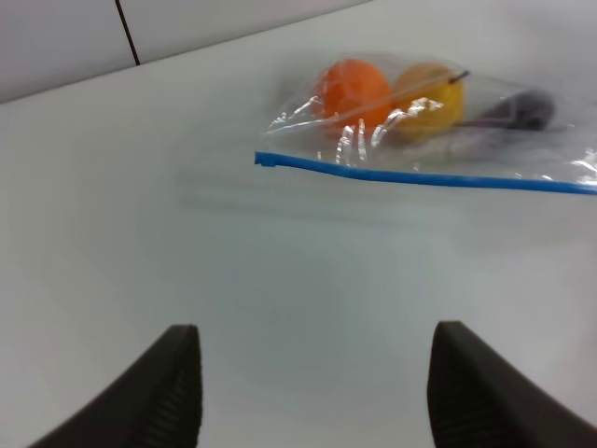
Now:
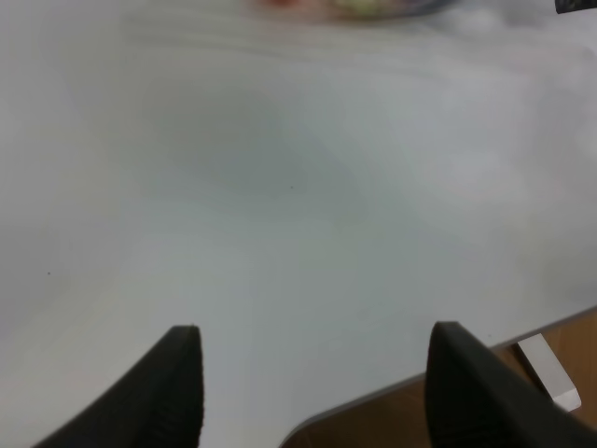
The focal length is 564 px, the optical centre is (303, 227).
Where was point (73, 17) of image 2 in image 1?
[120, 174]
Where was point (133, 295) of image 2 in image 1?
out of view
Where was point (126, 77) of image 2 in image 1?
[188, 264]
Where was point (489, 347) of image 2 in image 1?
on the gripper
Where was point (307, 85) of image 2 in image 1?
[381, 260]
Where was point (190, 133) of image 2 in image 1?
[263, 344]
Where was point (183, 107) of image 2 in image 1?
[252, 306]
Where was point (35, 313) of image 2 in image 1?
out of view
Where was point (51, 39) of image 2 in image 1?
[102, 212]
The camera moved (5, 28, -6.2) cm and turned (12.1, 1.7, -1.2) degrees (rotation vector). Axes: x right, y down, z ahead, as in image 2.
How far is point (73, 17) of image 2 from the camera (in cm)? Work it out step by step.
Same point in image 1: (120, 174)
Lens distortion: small
Without the rotation = (120, 174) rotated by (-12.1, -1.7, 1.2) degrees = (101, 290)
Parallax in y = 290 - 17 = 273 px
Pixels from centre = 290 - 227 = 63 px
Depth = (focal length * move down - pixels from centre * move ahead) / parallax = (564 * 28 - 63 * (-6.2)) / 273 = (15792 - (-390.6)) / 273 = 16182.6 / 273 = 59.3 cm
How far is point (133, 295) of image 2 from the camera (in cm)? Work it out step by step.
Same point in image 1: out of view, so can't triangulate
Depth by eye: about 40.2 cm
